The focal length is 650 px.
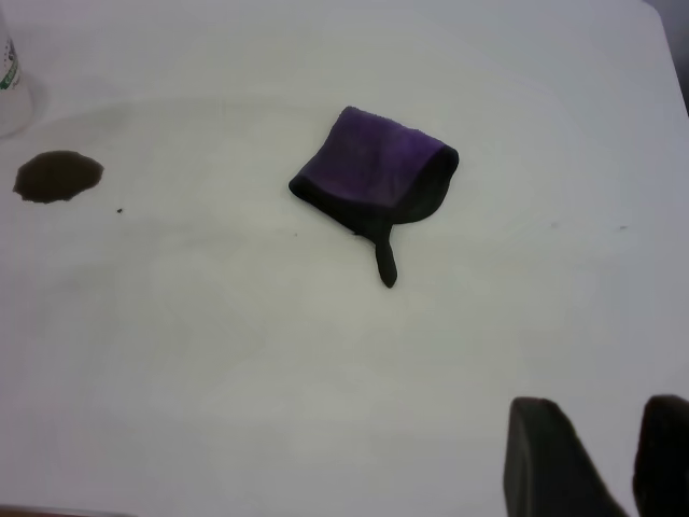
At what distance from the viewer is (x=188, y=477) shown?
454 mm

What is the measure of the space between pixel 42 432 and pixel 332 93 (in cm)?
38.9

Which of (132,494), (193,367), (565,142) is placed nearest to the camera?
(132,494)

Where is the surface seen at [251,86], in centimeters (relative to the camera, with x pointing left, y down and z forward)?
(8.5, -17.2, 63.8)

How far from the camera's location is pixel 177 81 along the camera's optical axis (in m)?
0.637

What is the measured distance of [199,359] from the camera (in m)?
0.497

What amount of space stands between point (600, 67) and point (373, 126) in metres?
0.251

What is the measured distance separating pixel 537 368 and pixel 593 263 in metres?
0.112

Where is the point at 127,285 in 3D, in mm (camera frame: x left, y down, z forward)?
(169, 18, 526)

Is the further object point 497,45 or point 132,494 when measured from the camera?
point 497,45

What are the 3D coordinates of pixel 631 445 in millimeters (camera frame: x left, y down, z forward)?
(-210, 130, 475)

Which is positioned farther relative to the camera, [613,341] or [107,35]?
[107,35]

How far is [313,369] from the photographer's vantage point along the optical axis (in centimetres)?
49.5

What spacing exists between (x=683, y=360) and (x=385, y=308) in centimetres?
23.1

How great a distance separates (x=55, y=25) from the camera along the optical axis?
26.41 inches

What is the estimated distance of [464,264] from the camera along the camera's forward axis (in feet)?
1.791

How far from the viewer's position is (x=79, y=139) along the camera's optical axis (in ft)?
1.963

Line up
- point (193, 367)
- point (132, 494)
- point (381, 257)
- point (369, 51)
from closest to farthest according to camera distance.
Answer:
point (132, 494)
point (193, 367)
point (381, 257)
point (369, 51)

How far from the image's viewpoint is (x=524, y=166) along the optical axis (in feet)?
1.967

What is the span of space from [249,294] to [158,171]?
0.150 metres

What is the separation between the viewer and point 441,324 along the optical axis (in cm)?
51.8

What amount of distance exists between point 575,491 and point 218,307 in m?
0.446

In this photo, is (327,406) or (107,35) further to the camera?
(107,35)
